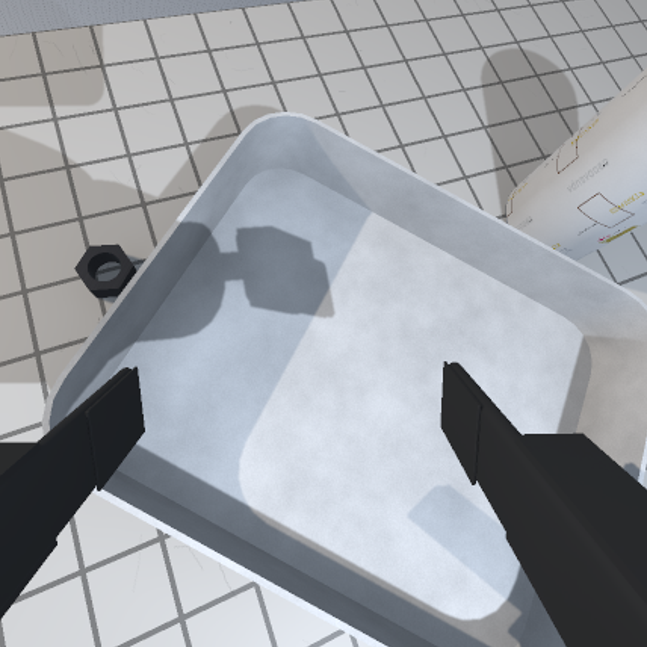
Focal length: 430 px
please estimate depth for the can at (638, 154)
Answer: 0.200 m
In terms of distance from the camera, does point (322, 466) exceed point (410, 290)? Answer yes or no.
Answer: No
What's the range from the camera to point (195, 2)?
Answer: 1.267 m
